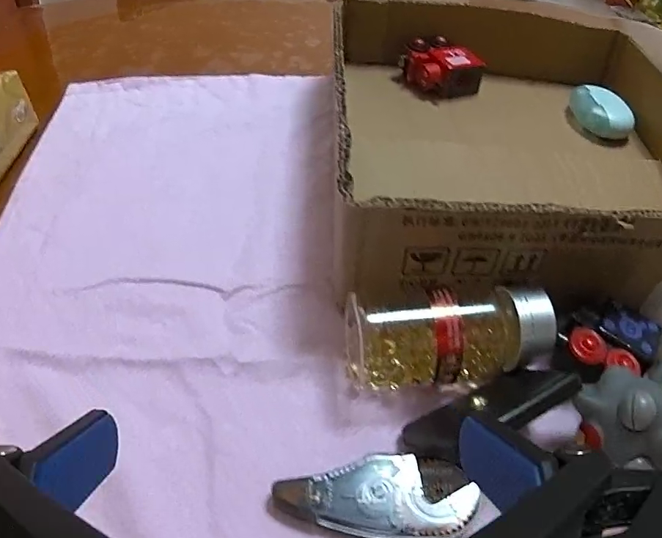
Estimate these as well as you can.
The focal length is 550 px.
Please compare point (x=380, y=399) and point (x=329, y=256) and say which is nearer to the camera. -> point (x=380, y=399)
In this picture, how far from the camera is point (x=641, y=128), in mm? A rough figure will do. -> 373
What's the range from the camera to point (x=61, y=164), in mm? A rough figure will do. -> 347
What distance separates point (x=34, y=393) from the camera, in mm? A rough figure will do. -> 232
